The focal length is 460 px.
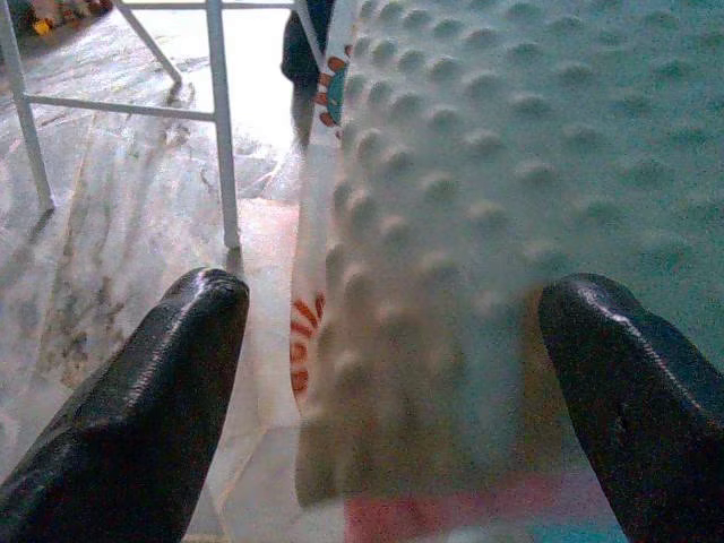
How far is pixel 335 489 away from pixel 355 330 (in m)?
0.034

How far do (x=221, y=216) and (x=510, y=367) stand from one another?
75.5 centimetres

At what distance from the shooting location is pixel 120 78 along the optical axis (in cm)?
112.9

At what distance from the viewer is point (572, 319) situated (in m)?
0.085

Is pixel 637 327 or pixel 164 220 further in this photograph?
pixel 164 220

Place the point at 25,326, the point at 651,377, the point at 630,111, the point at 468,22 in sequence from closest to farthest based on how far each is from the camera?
the point at 651,377
the point at 630,111
the point at 468,22
the point at 25,326

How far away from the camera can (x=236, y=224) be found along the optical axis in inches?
28.74

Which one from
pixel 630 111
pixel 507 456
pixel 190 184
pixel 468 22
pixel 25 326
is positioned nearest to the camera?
pixel 507 456

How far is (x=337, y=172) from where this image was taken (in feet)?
0.441

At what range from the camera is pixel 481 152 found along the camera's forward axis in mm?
115

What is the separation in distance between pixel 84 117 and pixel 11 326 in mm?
555

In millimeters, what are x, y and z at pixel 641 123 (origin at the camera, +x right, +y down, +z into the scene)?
(67, -37, 112)

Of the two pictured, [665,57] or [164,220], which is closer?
[665,57]

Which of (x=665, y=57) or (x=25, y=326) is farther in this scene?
(x=25, y=326)

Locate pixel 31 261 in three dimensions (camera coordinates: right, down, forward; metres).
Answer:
(-0.574, -0.023, 0.785)

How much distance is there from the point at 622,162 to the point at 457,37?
6.3 centimetres

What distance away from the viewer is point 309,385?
10.6cm

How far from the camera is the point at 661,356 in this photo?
0.065 meters

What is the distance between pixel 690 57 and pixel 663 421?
0.345ft

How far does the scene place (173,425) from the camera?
0.216ft

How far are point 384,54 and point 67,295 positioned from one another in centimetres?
76.4

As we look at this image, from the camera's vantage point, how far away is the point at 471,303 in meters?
0.097

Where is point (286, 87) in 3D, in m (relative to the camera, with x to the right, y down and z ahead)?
(-0.170, -0.399, 0.980)
